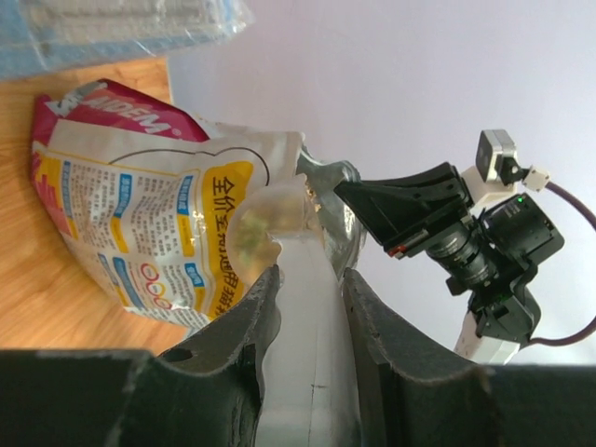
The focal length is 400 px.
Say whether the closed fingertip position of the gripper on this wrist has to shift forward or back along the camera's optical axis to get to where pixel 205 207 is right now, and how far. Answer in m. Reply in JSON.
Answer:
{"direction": "forward", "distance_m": 0.167}

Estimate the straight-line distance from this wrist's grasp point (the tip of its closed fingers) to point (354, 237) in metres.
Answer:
0.292

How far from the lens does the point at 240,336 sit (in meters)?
0.084

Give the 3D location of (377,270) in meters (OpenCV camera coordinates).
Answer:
(0.168, 0.099, 0.840)

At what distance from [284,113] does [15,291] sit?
515mm

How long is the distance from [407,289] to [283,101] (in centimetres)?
45.9

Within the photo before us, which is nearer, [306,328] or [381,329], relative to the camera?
[381,329]

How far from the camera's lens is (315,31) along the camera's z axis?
685mm

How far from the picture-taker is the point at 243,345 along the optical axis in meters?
0.079

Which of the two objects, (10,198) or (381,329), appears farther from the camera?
(10,198)

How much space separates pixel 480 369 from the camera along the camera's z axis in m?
0.036

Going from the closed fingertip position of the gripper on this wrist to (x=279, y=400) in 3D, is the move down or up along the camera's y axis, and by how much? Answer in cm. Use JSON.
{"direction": "down", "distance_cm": 2.0}

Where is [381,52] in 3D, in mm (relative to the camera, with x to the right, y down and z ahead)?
(143, -292, 681)

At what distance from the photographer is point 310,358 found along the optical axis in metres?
0.101

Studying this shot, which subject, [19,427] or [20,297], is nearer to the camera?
[19,427]

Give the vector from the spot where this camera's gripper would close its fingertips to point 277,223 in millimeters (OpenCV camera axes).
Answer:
(-14, -19, 33)

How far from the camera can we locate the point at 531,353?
867mm

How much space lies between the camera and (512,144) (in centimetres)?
37.2

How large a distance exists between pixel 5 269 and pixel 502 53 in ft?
2.421

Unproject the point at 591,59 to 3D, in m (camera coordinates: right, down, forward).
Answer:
(0.481, -0.270, 0.633)

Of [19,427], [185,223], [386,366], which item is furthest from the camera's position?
[185,223]

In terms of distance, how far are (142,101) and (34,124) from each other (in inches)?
4.08

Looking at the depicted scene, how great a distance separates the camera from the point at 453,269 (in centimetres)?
44.3

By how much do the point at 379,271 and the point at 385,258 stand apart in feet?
0.108

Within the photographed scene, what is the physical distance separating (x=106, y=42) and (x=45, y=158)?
0.128 metres

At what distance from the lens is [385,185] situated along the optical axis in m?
0.411

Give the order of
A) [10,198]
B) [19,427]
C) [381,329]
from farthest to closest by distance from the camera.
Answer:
[10,198], [381,329], [19,427]
